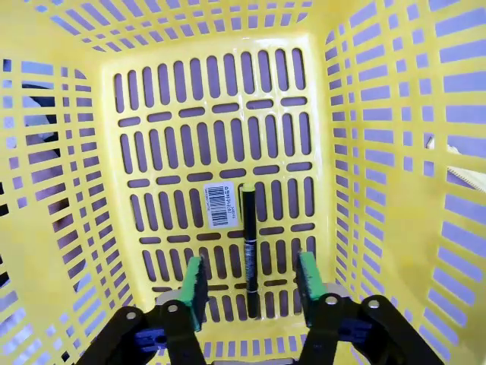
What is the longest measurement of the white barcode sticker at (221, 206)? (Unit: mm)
39 millimeters

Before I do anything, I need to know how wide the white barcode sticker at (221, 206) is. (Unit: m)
0.025 meters

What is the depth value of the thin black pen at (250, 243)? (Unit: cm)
22.2 centimeters

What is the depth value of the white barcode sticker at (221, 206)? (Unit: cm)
22.9 centimeters

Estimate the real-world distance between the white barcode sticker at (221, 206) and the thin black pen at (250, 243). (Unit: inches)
1.5 inches

